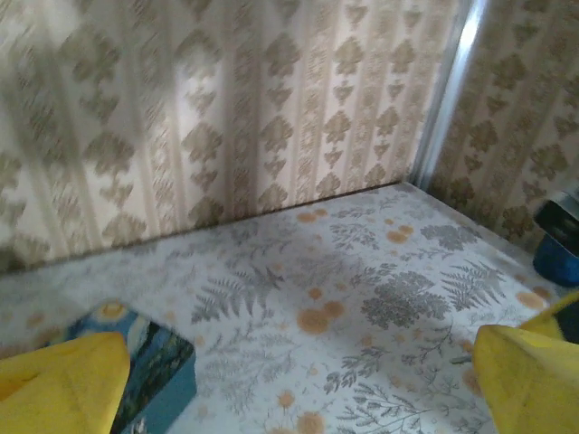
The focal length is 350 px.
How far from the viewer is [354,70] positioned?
26.44 inches

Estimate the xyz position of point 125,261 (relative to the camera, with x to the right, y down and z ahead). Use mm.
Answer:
(-266, 70, 557)

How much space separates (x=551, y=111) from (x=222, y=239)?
2.146 ft

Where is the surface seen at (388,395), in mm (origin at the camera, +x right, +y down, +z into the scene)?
(112, 207, 408)

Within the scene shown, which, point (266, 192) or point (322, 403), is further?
point (266, 192)

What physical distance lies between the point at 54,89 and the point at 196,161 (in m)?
0.218

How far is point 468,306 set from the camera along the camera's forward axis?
545mm

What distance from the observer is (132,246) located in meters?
0.591

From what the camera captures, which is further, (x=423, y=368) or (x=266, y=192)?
(x=266, y=192)

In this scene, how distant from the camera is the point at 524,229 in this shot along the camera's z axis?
28.98 inches

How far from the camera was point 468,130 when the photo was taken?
0.799 meters

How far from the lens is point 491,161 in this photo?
2.514ft

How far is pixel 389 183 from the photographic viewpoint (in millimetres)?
900

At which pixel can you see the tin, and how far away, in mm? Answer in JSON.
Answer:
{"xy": [154, 371], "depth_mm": 327}

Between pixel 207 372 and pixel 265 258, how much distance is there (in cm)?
22.6

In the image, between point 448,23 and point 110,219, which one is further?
point 448,23

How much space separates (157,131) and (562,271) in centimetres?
70.2

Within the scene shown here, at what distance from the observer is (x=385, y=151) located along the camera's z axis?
835 millimetres
